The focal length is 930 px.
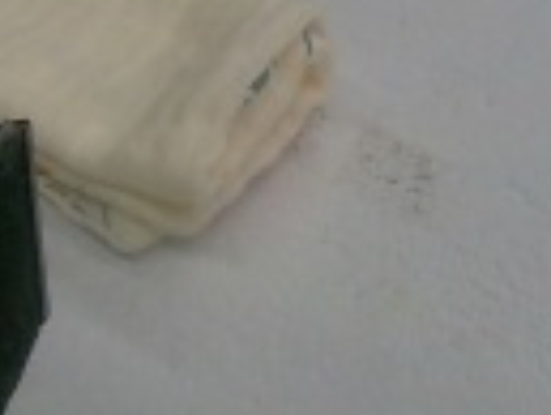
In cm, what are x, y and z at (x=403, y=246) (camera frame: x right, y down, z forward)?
(2.8, 0.8, 20.4)

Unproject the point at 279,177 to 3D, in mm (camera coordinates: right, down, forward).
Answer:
(1, -7, 216)

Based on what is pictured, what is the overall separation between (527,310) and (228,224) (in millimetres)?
66

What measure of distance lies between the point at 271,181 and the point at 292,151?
11 mm

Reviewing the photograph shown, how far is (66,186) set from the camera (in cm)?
19.8

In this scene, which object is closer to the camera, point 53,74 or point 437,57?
point 53,74

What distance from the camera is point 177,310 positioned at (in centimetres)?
18.9

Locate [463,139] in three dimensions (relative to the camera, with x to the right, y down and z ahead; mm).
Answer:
(46, -17, 228)

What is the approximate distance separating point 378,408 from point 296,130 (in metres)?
0.073

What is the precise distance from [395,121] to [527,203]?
38 millimetres

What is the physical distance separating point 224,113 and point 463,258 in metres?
0.060

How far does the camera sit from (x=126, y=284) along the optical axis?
0.193 metres

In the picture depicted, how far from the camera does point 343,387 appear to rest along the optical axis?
18.0cm

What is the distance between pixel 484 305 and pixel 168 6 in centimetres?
10.4

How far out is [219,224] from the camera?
0.205 m

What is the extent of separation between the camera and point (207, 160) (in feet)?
0.608

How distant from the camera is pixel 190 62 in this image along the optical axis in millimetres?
210

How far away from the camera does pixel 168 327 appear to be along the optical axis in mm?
187

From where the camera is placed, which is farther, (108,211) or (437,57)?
(437,57)

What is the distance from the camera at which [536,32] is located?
0.259 metres
